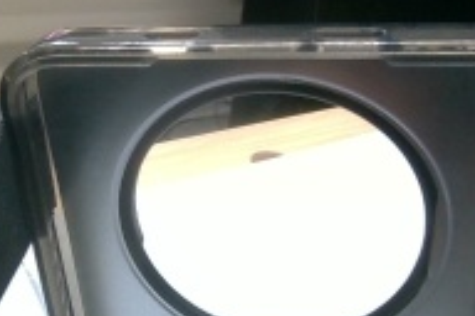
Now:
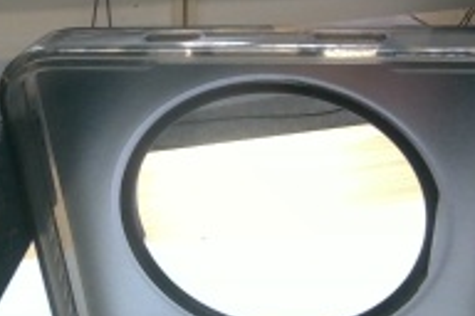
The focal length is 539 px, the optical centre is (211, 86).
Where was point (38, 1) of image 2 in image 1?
out of view
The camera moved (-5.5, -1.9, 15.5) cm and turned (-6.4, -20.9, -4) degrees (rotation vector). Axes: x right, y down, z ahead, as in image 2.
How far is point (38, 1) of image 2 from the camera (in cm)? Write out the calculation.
Same point in image 1: out of view, so can't triangulate
Depth by eye ≈ 127.9 cm
